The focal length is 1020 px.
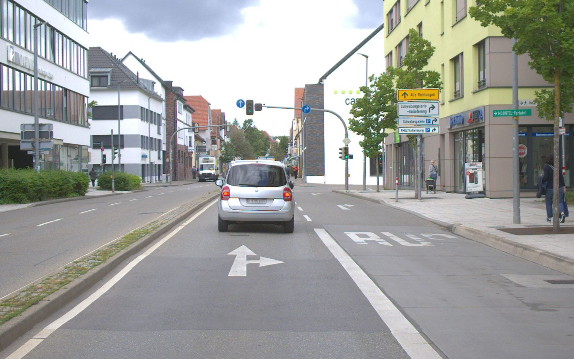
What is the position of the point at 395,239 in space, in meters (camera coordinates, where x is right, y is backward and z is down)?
(2.20, -20.46, 1.27)

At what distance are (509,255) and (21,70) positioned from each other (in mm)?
43742

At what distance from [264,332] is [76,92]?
64535mm

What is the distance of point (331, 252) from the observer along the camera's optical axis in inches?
691

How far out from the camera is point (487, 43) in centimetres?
4061

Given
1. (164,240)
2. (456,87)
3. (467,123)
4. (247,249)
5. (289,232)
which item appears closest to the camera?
(247,249)

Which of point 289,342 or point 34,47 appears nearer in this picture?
point 289,342

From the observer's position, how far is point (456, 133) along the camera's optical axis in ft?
157

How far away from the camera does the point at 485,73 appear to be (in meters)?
41.6

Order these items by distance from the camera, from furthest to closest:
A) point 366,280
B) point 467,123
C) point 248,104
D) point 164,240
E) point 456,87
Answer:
point 248,104
point 456,87
point 467,123
point 164,240
point 366,280

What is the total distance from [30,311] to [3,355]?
1.59m

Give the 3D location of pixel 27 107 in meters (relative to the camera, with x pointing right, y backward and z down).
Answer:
(-14.58, -58.03, -3.84)

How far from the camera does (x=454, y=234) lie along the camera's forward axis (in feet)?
74.5

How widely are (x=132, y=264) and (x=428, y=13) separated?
144 ft

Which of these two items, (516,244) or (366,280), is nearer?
(366,280)

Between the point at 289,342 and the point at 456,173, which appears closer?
the point at 289,342

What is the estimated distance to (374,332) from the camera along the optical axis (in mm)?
9408

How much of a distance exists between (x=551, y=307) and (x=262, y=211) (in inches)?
424

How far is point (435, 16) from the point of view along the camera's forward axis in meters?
54.2

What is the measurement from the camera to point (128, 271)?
558 inches

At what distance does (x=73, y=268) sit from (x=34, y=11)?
47316 mm

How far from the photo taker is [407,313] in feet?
34.7

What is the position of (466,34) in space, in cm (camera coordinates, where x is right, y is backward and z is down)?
(796, -4497, -618)
